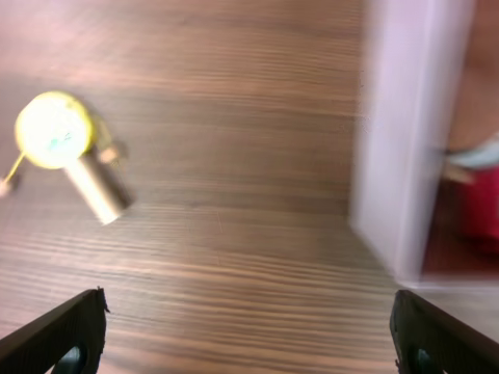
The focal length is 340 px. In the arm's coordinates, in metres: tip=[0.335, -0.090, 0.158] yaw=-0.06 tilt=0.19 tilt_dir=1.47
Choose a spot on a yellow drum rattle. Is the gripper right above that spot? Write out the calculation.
Yellow drum rattle: at (55, 129)
Spot straight below the gripper: (248, 172)
Error right in the picture ~ -0.138 m
Error up in the picture ~ 0.034 m
Picture right, in the arm's axes = (cos(yaw), sin(yaw)) = (cos(-0.06), sin(-0.06)) = (0.998, -0.060)
Picture up, in the arm's axes = (-sin(yaw), cos(yaw)) = (0.060, 0.998)
Move = error right * picture right + error up * picture up = -0.138 * (0.998, -0.060) + 0.034 * (0.060, 0.998) = (-0.136, 0.042) m
Target = tip + move = (0.335, -0.090) + (-0.136, 0.042) = (0.199, -0.048) m
Length of the move = sqrt((-0.136)**2 + 0.042**2) = 0.142 m
Lined up (within 0.02 m)? 0.142 >= 0.02, so no
